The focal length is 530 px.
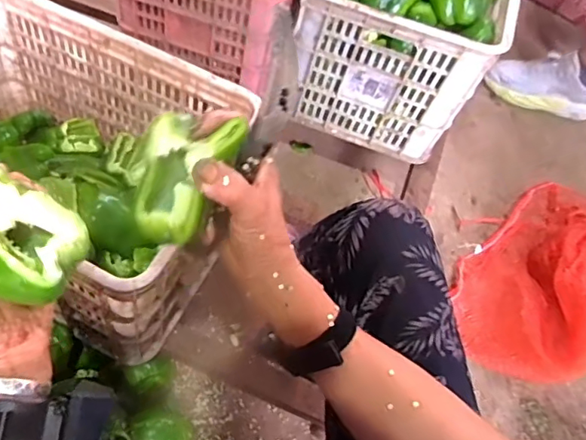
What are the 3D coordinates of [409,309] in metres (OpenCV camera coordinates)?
(0.109, 0.089, 0.536)

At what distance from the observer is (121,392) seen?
2.871 feet

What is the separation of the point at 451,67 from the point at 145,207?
0.678m

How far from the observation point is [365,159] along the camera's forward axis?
3.957 ft

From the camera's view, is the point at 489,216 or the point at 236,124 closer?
the point at 236,124

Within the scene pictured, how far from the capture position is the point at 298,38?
956mm

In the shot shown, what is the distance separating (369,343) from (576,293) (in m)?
0.672

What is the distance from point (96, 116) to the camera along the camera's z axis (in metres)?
0.883

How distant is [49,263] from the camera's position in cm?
30.4

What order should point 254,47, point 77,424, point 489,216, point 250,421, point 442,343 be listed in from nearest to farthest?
point 77,424 → point 442,343 → point 250,421 → point 254,47 → point 489,216

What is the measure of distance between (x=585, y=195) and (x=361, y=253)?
0.834m

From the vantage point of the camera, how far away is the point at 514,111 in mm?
1280

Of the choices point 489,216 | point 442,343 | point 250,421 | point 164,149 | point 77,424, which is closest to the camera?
point 77,424

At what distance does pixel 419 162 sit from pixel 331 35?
0.988 ft

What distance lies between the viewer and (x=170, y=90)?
30.78 inches

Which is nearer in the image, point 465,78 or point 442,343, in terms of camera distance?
point 442,343

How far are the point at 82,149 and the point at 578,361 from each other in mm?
901

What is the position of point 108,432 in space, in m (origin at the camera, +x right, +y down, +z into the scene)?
(-0.293, 0.336, 0.781)

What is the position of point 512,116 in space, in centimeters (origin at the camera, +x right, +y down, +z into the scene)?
(46.8, -22.3, 127.7)

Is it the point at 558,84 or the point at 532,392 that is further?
the point at 558,84

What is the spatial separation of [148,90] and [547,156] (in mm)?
883

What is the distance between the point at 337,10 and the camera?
2.912ft

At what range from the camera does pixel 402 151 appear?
3.526ft
